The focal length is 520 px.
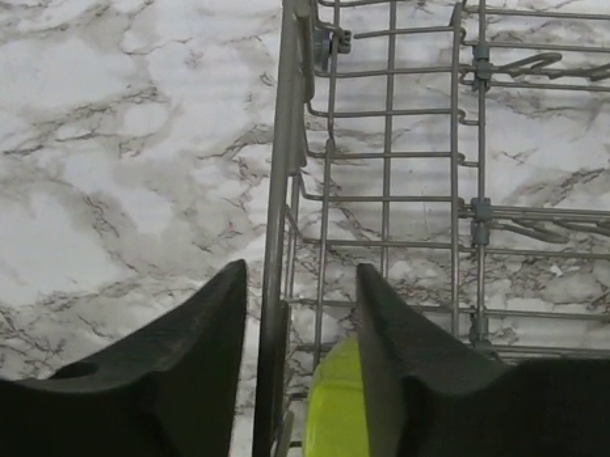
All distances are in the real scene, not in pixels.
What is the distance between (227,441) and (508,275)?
287 millimetres

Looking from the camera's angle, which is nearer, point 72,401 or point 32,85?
point 72,401

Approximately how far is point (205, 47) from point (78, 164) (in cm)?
13.4

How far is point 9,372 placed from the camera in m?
0.37

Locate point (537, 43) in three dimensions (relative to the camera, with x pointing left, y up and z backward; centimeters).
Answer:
(-18.2, 14.5, -38.8)

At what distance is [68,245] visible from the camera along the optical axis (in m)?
0.39

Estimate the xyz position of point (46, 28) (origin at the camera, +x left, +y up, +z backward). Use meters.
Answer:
(0.210, 0.163, -0.416)

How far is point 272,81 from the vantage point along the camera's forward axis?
397 mm

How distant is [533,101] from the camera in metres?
0.38

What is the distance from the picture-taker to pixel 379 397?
0.10 meters

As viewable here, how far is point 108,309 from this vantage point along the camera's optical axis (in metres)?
0.38

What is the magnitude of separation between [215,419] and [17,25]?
426mm

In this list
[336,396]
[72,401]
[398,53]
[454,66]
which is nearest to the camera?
[72,401]

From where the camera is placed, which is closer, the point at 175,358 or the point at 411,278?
the point at 175,358

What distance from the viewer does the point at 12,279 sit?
38.4cm

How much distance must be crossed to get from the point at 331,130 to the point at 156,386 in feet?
1.03

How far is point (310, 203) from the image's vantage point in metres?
0.38

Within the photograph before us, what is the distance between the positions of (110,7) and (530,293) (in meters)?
0.40

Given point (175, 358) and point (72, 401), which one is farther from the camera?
point (175, 358)

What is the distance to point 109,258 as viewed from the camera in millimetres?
383

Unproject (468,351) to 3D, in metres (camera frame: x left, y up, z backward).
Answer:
(-0.027, -0.020, -0.083)

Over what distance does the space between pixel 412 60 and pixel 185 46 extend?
0.18 m

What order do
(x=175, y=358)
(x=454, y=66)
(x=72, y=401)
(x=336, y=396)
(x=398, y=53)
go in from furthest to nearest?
(x=398, y=53) → (x=454, y=66) → (x=336, y=396) → (x=175, y=358) → (x=72, y=401)
